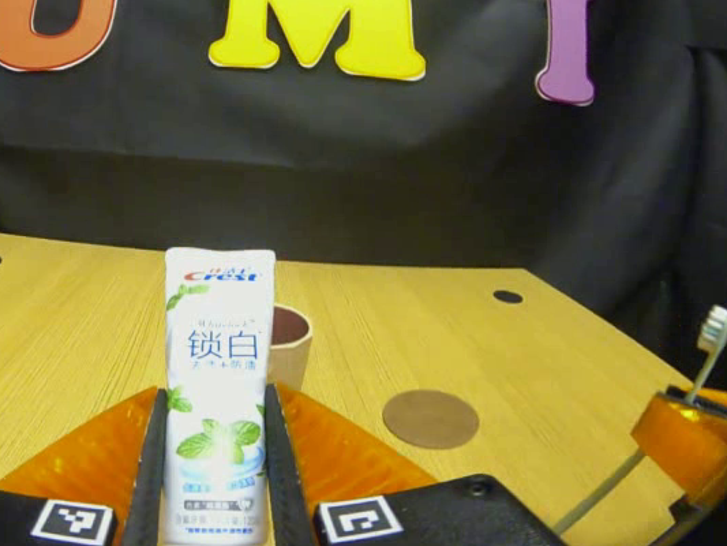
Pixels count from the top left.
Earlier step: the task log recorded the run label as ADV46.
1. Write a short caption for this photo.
A robotic gripper holds a tube of Crest toothpaste above a wooden table, with colorful letters on a black backdrop behind it.
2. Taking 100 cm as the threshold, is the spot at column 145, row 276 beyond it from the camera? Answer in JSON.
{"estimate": false}
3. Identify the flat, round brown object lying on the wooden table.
It looks like a round brown coaster.
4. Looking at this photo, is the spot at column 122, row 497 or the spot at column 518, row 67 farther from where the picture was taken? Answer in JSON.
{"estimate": "spot at column 518, row 67"}
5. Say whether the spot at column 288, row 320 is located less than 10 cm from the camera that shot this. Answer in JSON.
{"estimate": false}
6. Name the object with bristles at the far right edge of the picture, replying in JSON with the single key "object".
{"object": "toothbrush"}
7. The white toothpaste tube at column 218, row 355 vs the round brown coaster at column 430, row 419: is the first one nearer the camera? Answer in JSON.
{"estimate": true}
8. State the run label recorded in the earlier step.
ADV46
